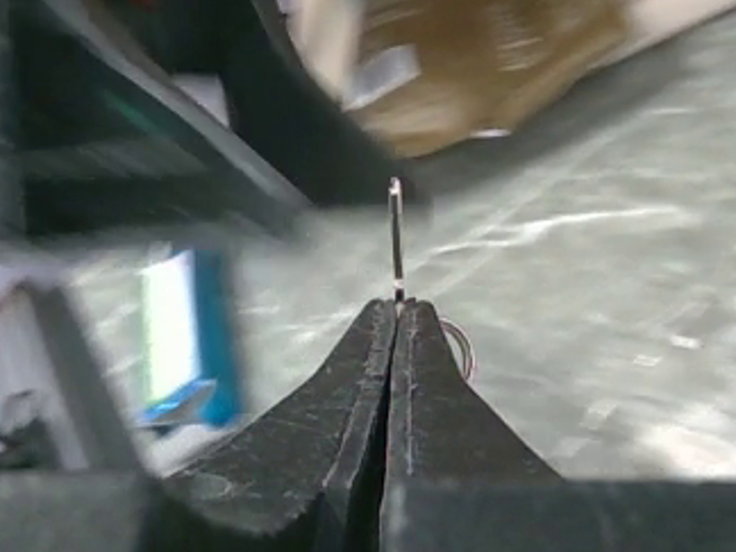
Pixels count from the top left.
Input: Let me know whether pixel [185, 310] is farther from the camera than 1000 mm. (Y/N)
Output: N
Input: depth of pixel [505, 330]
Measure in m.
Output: 0.468 m
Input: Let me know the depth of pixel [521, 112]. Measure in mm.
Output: 508 mm
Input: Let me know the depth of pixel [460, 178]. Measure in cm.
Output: 56.0 cm
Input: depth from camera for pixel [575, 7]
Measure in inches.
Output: 20.1 in
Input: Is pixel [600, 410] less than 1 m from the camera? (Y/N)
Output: Y
